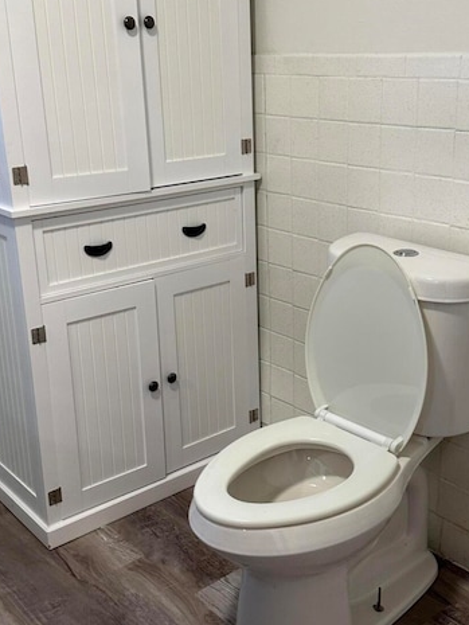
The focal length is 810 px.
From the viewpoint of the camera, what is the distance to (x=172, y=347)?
89.3 inches

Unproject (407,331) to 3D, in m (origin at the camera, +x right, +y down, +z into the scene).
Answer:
(0.37, 0.04, 1.71)

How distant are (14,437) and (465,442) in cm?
118

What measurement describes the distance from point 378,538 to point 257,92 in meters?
1.25

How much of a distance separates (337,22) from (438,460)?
1.12m

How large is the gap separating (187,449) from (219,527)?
84cm

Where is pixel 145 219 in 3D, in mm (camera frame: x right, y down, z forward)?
(-232, -245, 2135)

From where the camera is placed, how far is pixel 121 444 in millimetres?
2236

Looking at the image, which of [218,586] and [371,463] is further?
[218,586]

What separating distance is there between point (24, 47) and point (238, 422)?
1.27m

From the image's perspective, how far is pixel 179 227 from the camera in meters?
2.21

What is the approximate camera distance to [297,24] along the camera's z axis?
211 cm

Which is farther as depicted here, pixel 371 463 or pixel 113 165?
pixel 113 165

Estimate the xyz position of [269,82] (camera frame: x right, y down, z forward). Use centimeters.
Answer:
(10, -64, 223)

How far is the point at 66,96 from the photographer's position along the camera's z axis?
1910mm

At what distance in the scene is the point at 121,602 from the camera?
1.96m

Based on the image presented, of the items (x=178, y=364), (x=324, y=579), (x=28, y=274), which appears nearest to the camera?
(x=324, y=579)

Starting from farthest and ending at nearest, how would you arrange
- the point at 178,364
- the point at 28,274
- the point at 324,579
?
1. the point at 178,364
2. the point at 28,274
3. the point at 324,579

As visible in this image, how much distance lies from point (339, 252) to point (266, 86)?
0.67 m

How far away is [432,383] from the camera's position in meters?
1.72

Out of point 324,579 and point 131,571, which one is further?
point 131,571

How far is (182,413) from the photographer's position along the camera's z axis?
2355 mm

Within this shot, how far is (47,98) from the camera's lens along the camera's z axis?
1.89 metres
